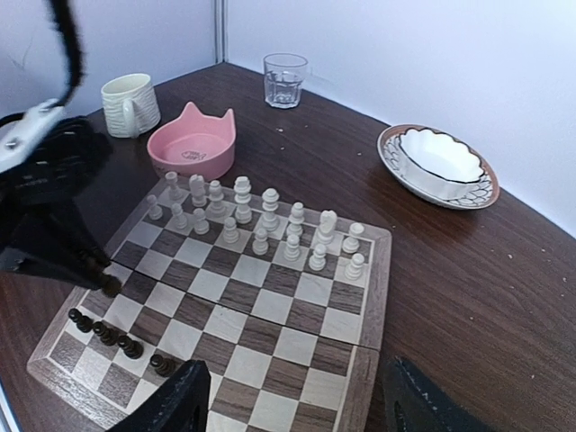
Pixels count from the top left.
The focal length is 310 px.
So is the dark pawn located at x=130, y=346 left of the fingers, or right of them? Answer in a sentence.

To line up with the dark pawn located at x=130, y=346, the gripper must shift left.

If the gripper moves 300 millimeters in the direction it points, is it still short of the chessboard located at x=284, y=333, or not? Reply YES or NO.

NO

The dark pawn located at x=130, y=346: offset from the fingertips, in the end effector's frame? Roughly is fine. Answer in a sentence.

The gripper should go 126 millimeters to the left, 86 millimeters down and 76 millimeters forward.

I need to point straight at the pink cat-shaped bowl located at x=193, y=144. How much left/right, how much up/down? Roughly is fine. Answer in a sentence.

In the plane normal to the approach direction, the tool must move to align with the pink cat-shaped bowl located at x=193, y=144 by 156 millimeters to the left and 6 millimeters up.

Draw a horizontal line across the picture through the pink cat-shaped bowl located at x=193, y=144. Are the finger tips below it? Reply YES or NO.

YES.

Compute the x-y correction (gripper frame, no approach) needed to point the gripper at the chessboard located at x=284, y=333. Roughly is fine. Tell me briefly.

It's 8 millimeters to the left and 100 millimeters down.

